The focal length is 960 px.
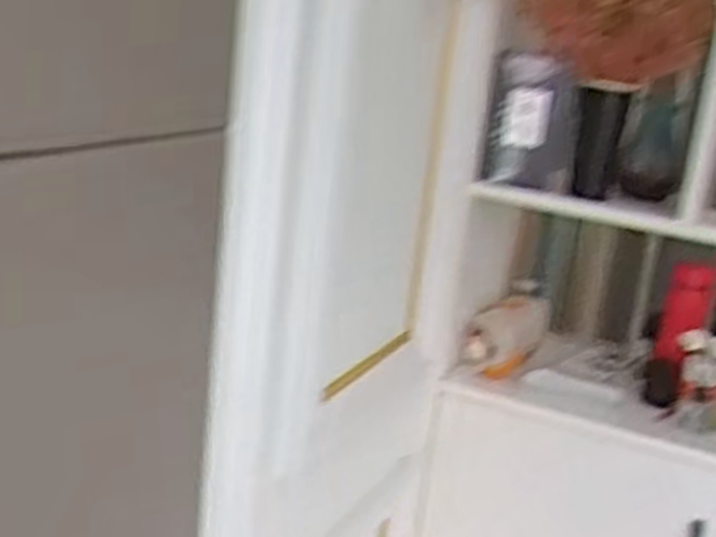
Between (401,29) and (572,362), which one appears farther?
(572,362)

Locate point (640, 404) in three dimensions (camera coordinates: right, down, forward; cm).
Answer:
(45.7, 22.0, 154.8)

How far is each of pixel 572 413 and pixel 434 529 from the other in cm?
40.6

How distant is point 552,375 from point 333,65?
71.0 centimetres

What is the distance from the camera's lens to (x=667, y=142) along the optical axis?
1.47 metres

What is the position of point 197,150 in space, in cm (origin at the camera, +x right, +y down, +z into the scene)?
(-13.2, -9.8, 79.9)

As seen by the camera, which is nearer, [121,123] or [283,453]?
[121,123]

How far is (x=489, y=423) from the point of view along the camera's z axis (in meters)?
1.57

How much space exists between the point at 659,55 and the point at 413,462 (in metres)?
0.69

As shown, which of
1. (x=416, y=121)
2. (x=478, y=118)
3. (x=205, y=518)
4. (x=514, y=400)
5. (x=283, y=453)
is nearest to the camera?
(x=205, y=518)

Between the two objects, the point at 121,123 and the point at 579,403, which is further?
the point at 579,403

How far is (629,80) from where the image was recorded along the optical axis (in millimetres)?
1341

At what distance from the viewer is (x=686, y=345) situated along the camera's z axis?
1428 mm

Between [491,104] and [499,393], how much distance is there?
457mm

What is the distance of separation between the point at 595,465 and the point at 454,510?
1.007 feet

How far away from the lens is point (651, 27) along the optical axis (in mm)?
1351

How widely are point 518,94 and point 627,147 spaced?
20.4 cm

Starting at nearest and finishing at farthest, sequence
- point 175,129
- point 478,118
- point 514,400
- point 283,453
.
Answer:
point 175,129
point 283,453
point 478,118
point 514,400

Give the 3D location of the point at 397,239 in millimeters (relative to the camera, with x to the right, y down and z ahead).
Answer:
(52, -38, 1275)

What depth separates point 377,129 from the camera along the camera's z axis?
1.14 metres

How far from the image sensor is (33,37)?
0.84m

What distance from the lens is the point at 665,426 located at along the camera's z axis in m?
1.48

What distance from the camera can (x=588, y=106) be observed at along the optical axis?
142.1 centimetres
